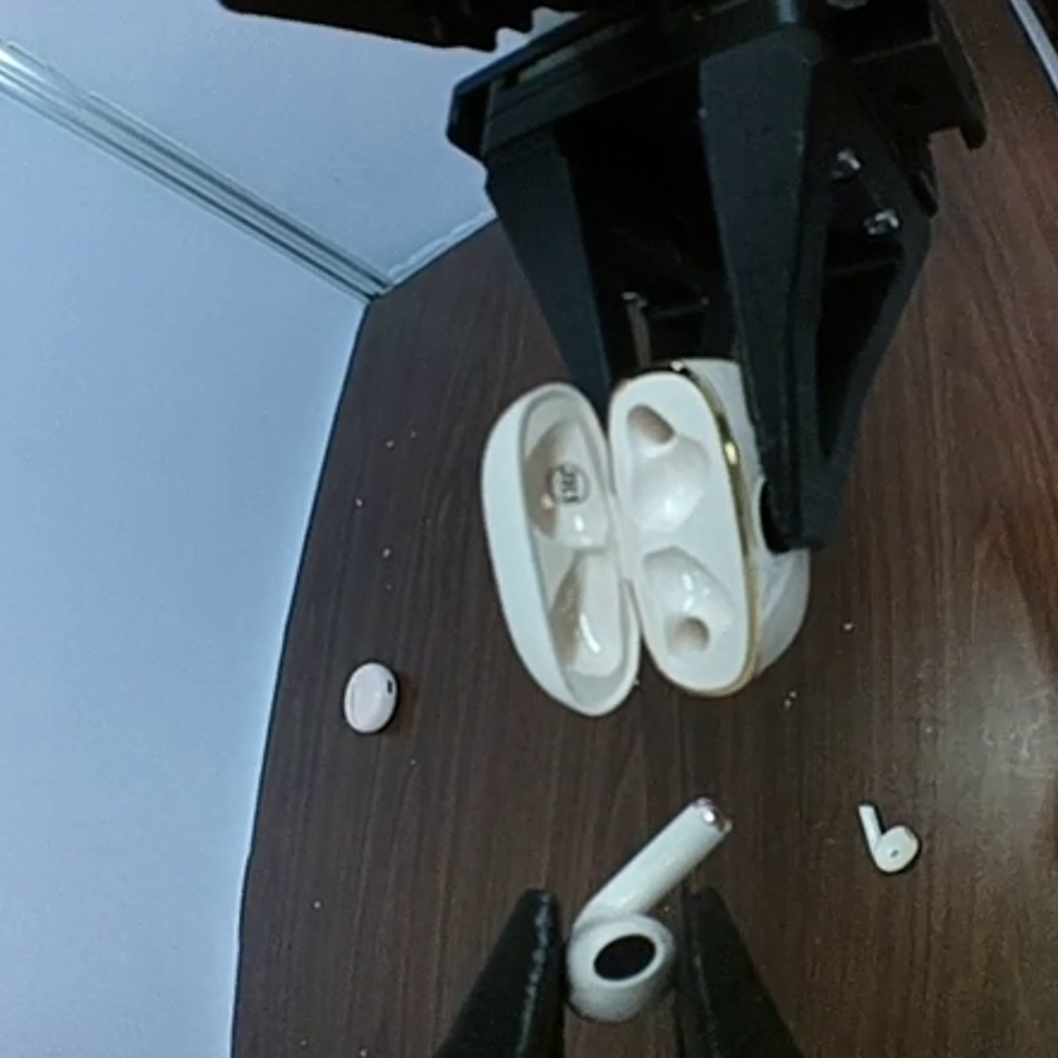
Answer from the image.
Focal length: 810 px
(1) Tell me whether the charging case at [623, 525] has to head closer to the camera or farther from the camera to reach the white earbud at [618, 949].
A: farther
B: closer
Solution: B
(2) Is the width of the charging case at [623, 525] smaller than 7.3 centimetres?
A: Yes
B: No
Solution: A
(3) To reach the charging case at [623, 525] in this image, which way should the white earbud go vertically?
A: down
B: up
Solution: B
